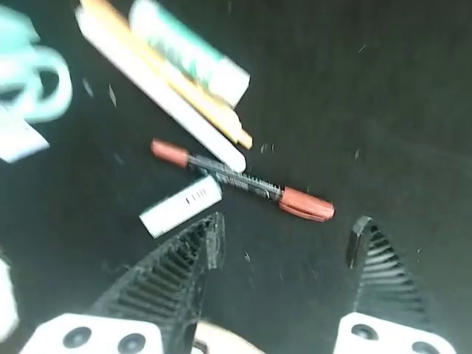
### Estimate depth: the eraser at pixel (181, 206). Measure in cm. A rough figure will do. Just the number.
25

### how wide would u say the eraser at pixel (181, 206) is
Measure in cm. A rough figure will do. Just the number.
2

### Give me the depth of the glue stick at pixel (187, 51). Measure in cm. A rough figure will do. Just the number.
24

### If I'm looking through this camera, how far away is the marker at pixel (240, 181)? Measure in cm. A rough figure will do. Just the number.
26

